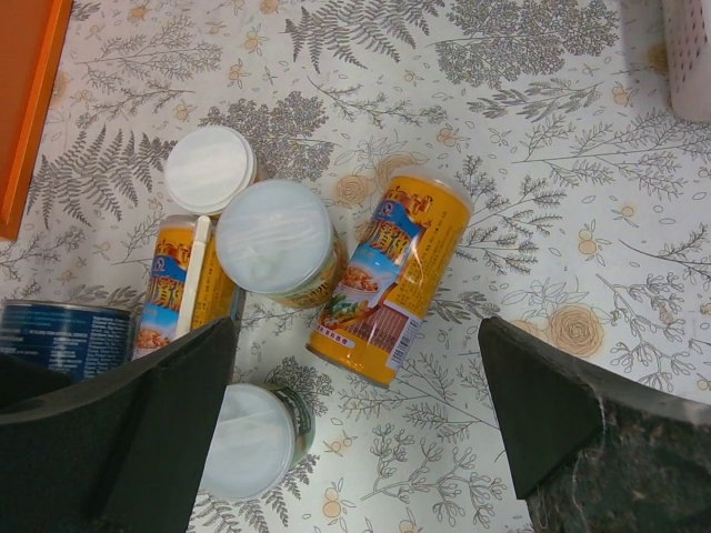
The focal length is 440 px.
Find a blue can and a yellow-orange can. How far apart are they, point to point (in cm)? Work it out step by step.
Blue can: pixel (80, 341), depth ≈ 28.9 cm
Yellow-orange can: pixel (371, 319), depth ≈ 27.5 cm
Gap across the image ≈ 19.6 cm
Depth gap = 28.9 - 27.5 = 1.4 cm
Distance = √(gap across the image² + depth gap²) = √(19.6² + 1.4²) = 19.6 cm
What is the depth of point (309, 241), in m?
0.268
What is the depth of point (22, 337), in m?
0.282
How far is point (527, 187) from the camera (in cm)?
34.6
